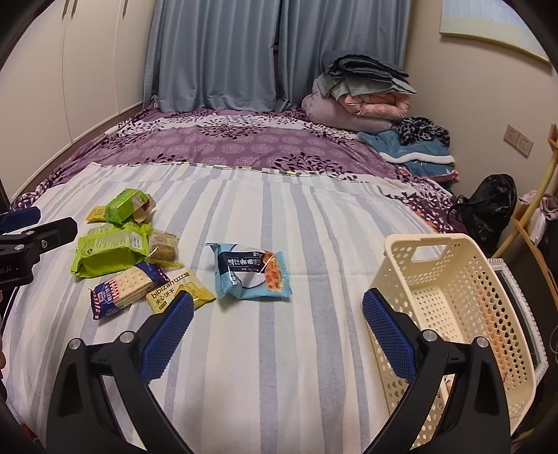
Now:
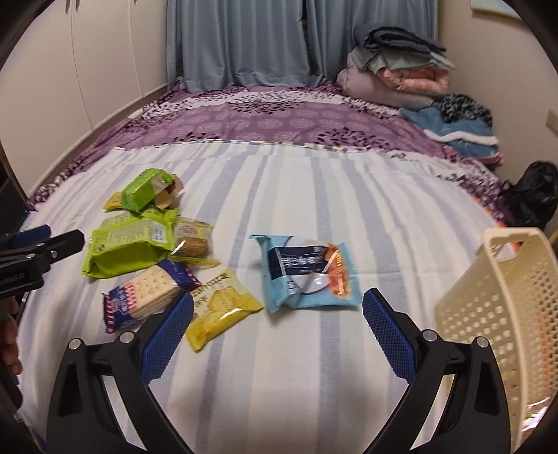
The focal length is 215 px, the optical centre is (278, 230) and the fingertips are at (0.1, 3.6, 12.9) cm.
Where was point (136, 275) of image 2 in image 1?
[118, 274]
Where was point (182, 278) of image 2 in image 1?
[155, 276]
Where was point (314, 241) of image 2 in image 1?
[254, 248]
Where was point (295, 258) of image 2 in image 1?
[237, 259]
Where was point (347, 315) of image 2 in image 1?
[280, 304]
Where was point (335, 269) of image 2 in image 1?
[270, 270]
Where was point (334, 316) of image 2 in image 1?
[270, 305]
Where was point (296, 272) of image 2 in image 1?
[238, 269]
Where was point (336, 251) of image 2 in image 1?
[272, 256]
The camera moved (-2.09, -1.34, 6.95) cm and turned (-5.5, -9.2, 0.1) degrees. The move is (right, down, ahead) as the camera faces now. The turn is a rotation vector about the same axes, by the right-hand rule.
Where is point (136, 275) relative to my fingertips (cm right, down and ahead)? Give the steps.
In image 1: (118, 274)
Lens distortion: too large to triangulate
Depth by eye: about 19.3 cm
Right of the camera: about -15.4 cm
Down from the camera: about 4.9 cm
Offset = (right, down, depth) - fingertips = (-15.4, 4.9, 19.3) - (0.1, 3.6, 12.9) = (-15.5, 1.3, 6.4) cm
Would the fingertips close on that exact spot? no
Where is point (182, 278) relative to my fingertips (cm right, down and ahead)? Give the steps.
In image 1: (155, 276)
Lens distortion: too large to triangulate
Depth by eye: about 19.1 cm
Right of the camera: about -9.3 cm
Down from the camera: about 4.7 cm
Offset = (right, down, depth) - fingertips = (-9.3, 4.7, 19.1) - (0.1, 3.6, 12.9) = (-9.4, 1.1, 6.2) cm
Would the fingertips close on that exact spot? no
